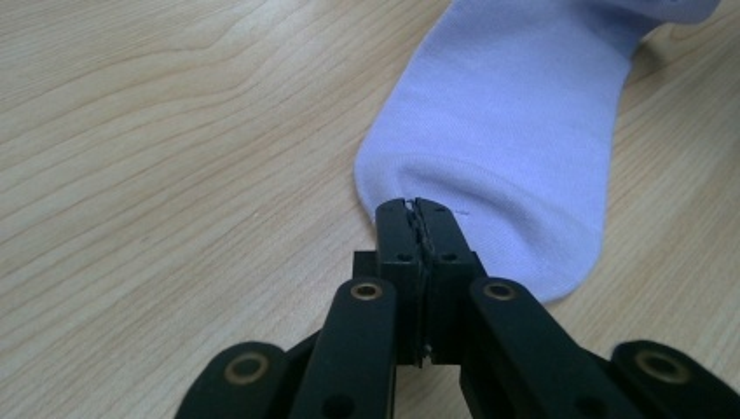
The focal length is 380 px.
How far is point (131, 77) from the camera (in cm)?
13.8
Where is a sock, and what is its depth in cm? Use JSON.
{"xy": [486, 144], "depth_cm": 11.8}
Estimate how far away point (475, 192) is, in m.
0.105
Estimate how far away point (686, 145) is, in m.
0.143
